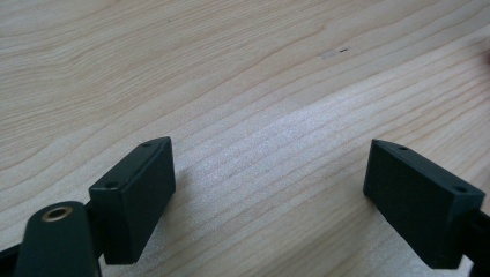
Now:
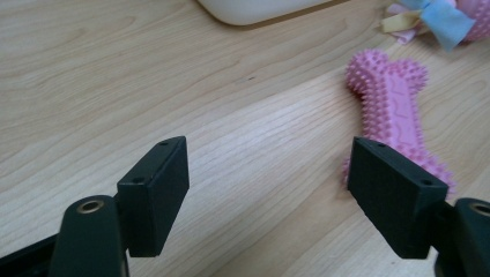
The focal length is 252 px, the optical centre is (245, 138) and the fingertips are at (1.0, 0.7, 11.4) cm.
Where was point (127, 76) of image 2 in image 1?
[178, 48]
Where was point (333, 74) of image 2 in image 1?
[465, 43]
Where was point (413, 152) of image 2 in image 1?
out of view
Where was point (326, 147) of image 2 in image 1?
[472, 153]
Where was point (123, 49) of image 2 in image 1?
[172, 14]
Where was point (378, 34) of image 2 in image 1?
out of view
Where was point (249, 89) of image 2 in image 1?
[342, 65]
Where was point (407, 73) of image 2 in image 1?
out of view
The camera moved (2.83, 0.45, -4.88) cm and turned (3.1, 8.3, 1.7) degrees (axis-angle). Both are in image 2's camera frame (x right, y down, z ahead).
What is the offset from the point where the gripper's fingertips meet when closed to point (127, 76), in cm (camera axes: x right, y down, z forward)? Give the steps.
In image 1: (178, 48)
Lens distortion: small
Corrected for the turn = (178, 48) rotated by (-3.1, -8.3, -1.7) degrees = (136, 62)
Disparity in y = 62 − 76 = -14 px
Pixels from centre = 62 − 138 = -76 px
Depth = (focal length × move down − pixels from centre × move ahead) ÷ disparity = (252 × 0.45 − (-76) × (-4.88)) ÷ (-14) = (113.4 − 370.88) ÷ (-14) = -257.48 ÷ (-14) = 18.4 cm
Right of the camera = (x − centre x) × depth ÷ focal length = (127 − 245) × 18.4 ÷ 252 = -8.6 cm
Down from the camera = (y − centre y) × depth ÷ focal length = (76 − 138) × 18.4 ÷ 252 = -4.5 cm
Offset = (right, down, depth) − fingertips = (-8.6, -4.5, 18.4) − (1.0, 0.7, 11.4) = (-9.6, -5.2, 7.0) cm
Would the fingertips close on that exact spot? no
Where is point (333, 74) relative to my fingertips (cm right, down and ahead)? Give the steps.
In image 1: (465, 43)
Lens distortion: small
Corrected for the turn = (465, 43) rotated by (-3.1, -8.3, -1.7) degrees = (402, 62)
Disparity in x = 402 − 333 = 69 px
Pixels from centre = 402 − 245 = 157 px
Depth = (focal length × move right − pixels from centre × move ahead) ÷ disparity = (252 × 2.83 − 157 × (-4.88)) ÷ 69 = (713.16 − (-766.16)) ÷ 69 = 1479.32 ÷ 69 = 21.4 cm
Right of the camera = (x − centre x) × depth ÷ focal length = (333 − 245) × 21.4 ÷ 252 = 7.5 cm
Down from the camera = (y − centre y) × depth ÷ focal length = (74 − 138) × 21.4 ÷ 252 = -5.4 cm
Offset = (right, down, depth) − fingertips = (7.5, -5.4, 21.4) − (1.0, 0.7, 11.4) = (6.5, -6.1, 10.0) cm
Would the fingertips close on that exact spot? no
